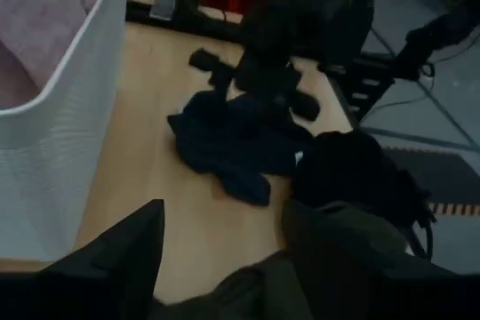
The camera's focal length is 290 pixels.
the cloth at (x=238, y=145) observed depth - 42.2 centimetres.
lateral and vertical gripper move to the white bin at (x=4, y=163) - Left 11.4 centimetres, up 0.3 centimetres.
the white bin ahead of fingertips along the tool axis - 4.6 centimetres.
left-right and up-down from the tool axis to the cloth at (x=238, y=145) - Right 4.7 centimetres, down 6.5 centimetres.
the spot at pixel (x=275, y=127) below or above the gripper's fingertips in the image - Above.
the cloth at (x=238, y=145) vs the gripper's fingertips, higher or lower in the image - Higher.
